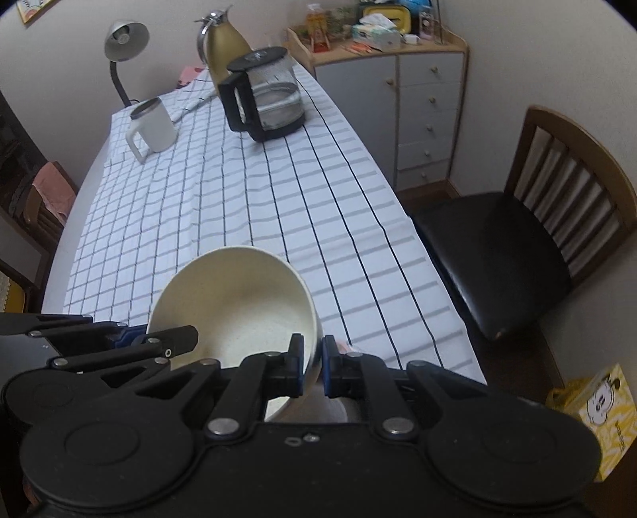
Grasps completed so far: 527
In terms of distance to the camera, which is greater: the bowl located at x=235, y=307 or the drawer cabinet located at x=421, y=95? the drawer cabinet
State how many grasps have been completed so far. 527 grasps
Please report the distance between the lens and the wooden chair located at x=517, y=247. 68.9 centimeters
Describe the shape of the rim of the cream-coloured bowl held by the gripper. Round
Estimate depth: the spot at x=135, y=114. 55.2 centimeters
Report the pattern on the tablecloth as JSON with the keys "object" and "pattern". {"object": "tablecloth", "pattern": "grid of dark lines on white"}
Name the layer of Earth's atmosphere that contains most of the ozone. The stratosphere
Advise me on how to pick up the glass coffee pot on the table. Grip it firmly by its black handle and keep it upright, since the glass could break.
